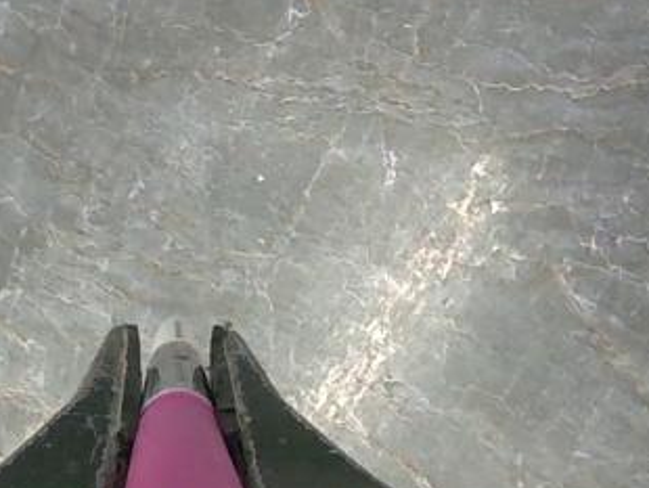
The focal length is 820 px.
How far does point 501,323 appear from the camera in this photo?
29.4cm

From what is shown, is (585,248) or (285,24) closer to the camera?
(585,248)

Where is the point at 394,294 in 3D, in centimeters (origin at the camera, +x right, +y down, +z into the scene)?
(2.5, 1.9, 31.3)

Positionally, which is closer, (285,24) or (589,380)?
(589,380)

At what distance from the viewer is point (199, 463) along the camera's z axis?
0.267 ft

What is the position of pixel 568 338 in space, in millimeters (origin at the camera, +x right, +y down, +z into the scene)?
(79, 31, 284)

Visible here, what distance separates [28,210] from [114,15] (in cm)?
10.8

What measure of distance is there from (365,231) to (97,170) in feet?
0.47

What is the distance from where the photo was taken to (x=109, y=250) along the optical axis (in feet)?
1.24

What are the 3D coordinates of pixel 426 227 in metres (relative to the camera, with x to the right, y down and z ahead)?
(0.036, -0.006, 0.309)

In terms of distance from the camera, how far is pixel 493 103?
30.1cm

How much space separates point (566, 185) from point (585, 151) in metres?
0.01

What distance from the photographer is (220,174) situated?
35.2cm

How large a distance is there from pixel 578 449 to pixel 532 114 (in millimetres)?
112

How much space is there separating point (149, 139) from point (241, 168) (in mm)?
53

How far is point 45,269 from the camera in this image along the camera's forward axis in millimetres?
397

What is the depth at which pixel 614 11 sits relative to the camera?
0.935 ft

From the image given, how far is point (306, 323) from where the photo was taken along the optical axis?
329 mm

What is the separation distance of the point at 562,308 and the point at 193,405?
0.20 metres

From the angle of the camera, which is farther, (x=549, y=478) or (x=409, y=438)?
(x=409, y=438)

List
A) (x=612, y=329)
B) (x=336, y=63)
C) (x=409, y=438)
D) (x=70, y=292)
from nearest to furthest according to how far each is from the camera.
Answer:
1. (x=612, y=329)
2. (x=409, y=438)
3. (x=336, y=63)
4. (x=70, y=292)

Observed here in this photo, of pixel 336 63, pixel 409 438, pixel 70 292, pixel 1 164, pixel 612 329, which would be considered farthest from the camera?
pixel 1 164

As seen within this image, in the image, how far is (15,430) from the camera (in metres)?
0.40
